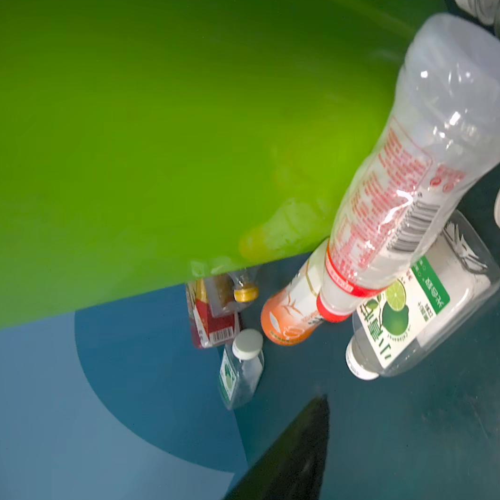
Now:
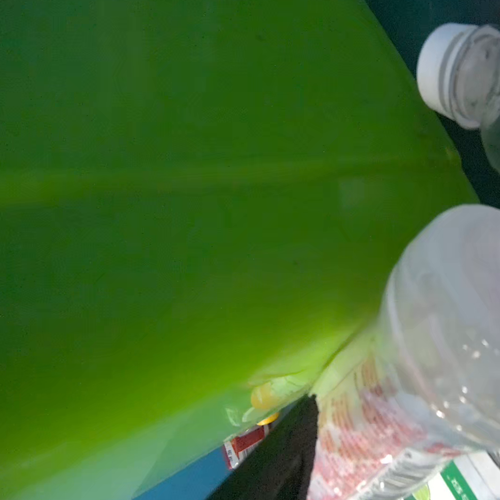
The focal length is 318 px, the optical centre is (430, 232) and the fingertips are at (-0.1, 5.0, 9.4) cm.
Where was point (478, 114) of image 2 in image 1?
[492, 14]
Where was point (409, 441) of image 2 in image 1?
[421, 177]
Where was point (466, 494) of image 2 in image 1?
[435, 287]
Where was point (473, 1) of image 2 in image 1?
out of view
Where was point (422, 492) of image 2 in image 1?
[397, 299]
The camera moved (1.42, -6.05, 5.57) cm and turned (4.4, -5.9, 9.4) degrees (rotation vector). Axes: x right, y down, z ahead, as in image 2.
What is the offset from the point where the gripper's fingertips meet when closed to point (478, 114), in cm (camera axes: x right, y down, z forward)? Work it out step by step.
In image 1: (492, 14)
Lens distortion: small, but non-square pixels can throw off triangulation
Depth by eye ≈ 11.0 cm
Right of the camera ≈ 1.6 cm
Down from the camera ≈ -3.8 cm
From the fingertips = (right, down, depth) − fingertips = (1.6, -3.8, 11.0) − (-0.1, 5.0, 9.4) = (1.7, -8.8, 1.6) cm
Between the fingers? no
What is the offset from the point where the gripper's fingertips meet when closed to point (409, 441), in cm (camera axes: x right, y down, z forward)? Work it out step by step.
In image 1: (421, 177)
Lens distortion: small
Without the rotation = (421, 177) rotated by (-4.4, 5.9, -9.4) degrees = (447, 201)
Shift in y = 201 − 441 = -240 px
Pixels from centre = 201 − 232 = -31 px
Depth = (focal length × move down − pixels from centre × move ahead) ÷ shift = (318 × (-6.05) − (-31) × 5.57) ÷ (-240) = (-1923.9 − (-172.67)) ÷ (-240) = -1751.23 ÷ (-240) = 7.3 cm
Right of the camera ≈ -0.5 cm
Down from the camera ≈ 4.5 cm
From the fingertips = (right, down, depth) − fingertips = (-0.5, 4.5, 7.3) − (-0.1, 5.0, 9.4) = (-0.4, -0.5, -2.1) cm
Between the fingers? maybe
